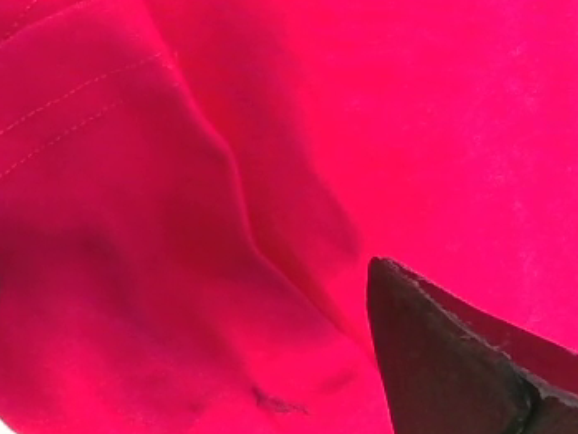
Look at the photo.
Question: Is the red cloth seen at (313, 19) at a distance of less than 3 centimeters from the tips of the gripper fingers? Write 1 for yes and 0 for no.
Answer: 0

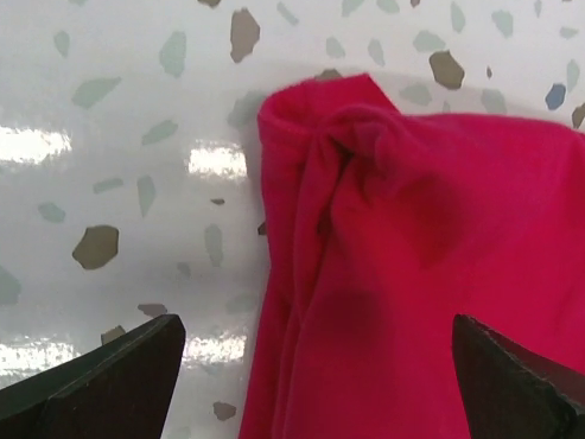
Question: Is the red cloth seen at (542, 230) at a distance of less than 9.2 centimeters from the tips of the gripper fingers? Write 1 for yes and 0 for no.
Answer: 0

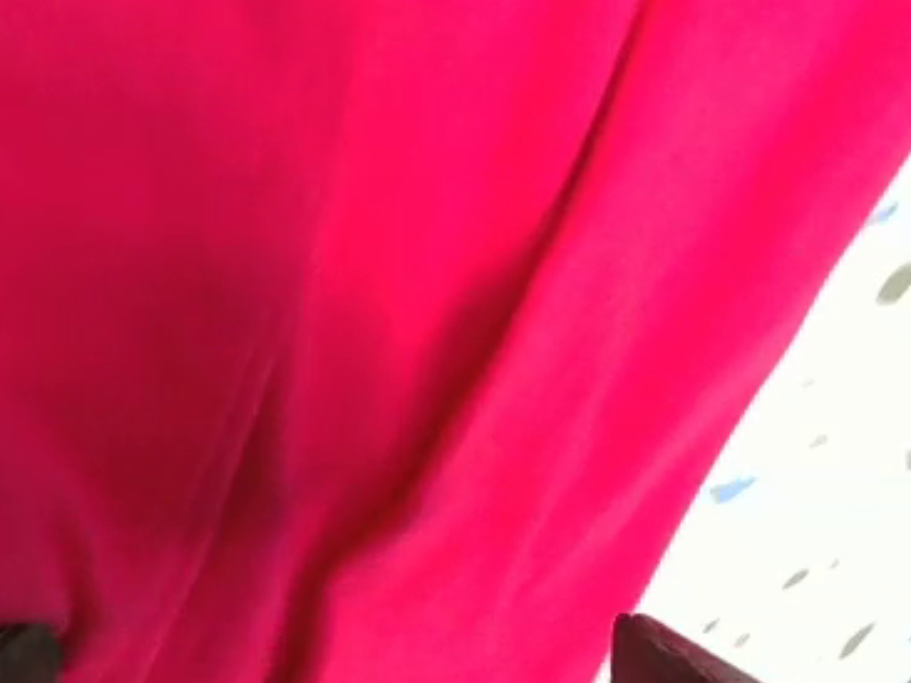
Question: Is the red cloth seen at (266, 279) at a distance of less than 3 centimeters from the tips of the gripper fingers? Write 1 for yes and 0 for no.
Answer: 0

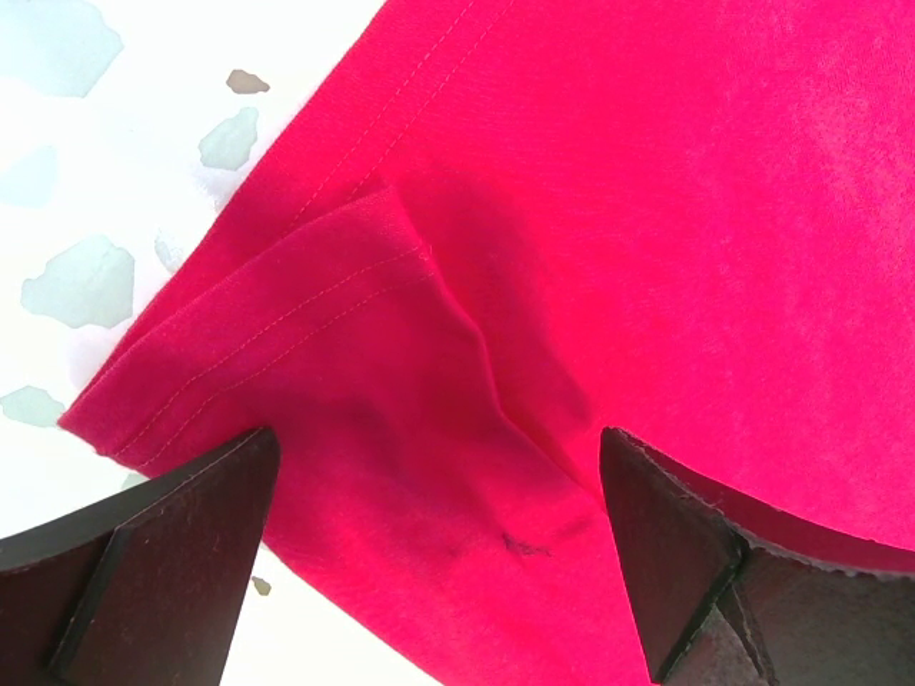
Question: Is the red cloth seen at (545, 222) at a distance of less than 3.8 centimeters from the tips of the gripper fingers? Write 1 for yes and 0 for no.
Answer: 0

